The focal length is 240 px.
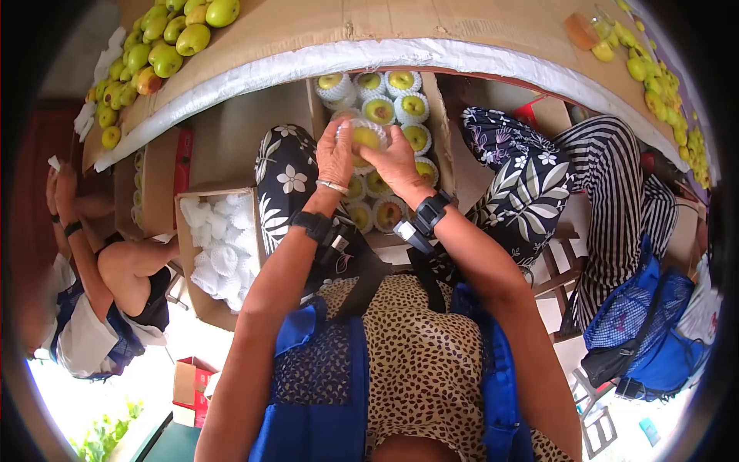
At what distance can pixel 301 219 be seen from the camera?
31.0cm

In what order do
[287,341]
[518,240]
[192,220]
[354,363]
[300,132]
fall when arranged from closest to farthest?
1. [354,363]
2. [287,341]
3. [518,240]
4. [300,132]
5. [192,220]

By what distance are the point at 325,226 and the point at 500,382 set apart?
0.276m

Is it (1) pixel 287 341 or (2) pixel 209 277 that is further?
(2) pixel 209 277

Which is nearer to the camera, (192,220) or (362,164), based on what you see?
(362,164)

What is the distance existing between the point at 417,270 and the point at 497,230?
0.466ft

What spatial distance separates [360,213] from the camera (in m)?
0.542

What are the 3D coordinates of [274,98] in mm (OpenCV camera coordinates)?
(-319, -485, 665)

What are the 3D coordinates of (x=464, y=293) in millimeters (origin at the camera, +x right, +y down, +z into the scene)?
(146, 82, 328)

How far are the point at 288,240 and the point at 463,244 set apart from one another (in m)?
0.223

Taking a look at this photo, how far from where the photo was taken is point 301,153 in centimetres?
37.7

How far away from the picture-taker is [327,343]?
0.649 feet

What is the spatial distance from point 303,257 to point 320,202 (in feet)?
0.252

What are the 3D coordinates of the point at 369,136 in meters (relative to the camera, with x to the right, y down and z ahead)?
(0.003, -0.159, 0.341)

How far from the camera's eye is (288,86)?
0.674 metres

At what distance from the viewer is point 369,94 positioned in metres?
0.467

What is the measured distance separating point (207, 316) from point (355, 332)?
2.068ft

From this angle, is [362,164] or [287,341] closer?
[287,341]

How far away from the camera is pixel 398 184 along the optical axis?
1.080 feet

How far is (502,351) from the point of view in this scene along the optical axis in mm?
164

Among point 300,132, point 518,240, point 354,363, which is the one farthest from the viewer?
point 300,132

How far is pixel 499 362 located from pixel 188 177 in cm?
100.4

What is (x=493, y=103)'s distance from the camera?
1.906 ft
